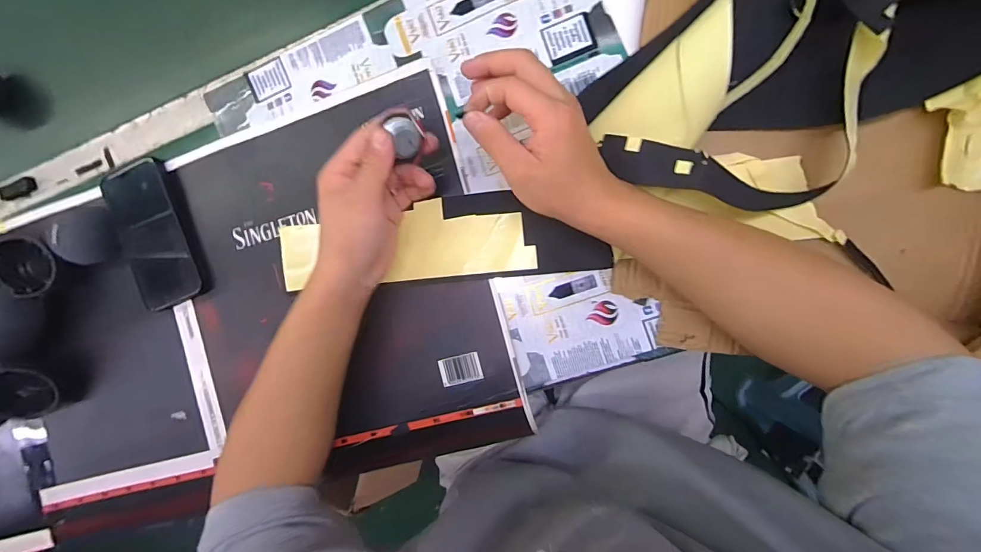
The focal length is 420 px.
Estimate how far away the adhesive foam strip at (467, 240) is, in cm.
37.5
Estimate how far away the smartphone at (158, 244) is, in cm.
42.5
